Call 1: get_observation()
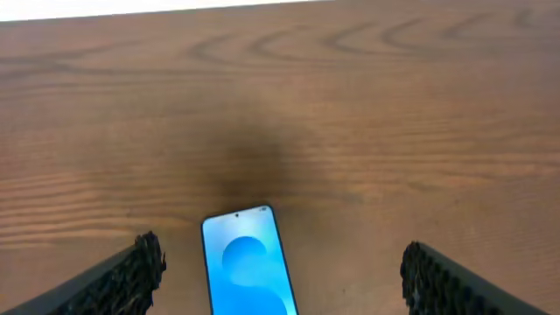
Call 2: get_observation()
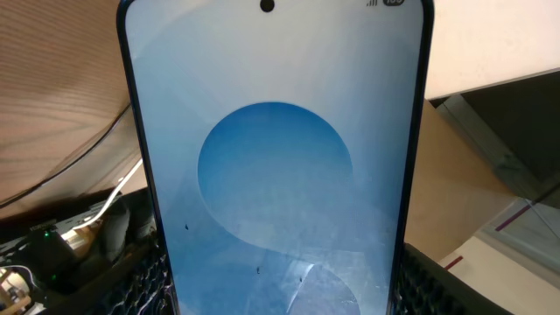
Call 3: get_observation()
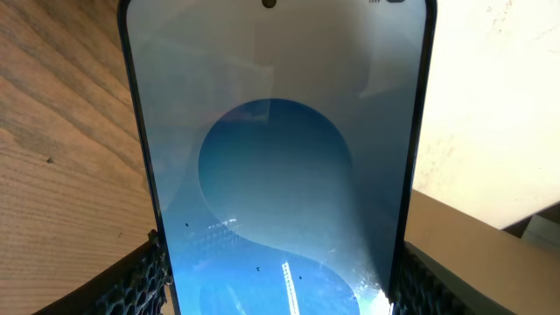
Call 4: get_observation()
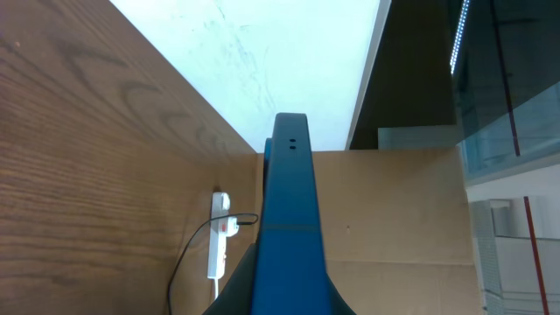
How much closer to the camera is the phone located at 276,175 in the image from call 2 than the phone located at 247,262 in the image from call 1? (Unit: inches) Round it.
7
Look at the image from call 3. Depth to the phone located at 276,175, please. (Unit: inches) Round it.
3
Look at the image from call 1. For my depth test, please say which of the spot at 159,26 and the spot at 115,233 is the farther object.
spot at 159,26
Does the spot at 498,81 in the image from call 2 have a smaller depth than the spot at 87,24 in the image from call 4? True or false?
false
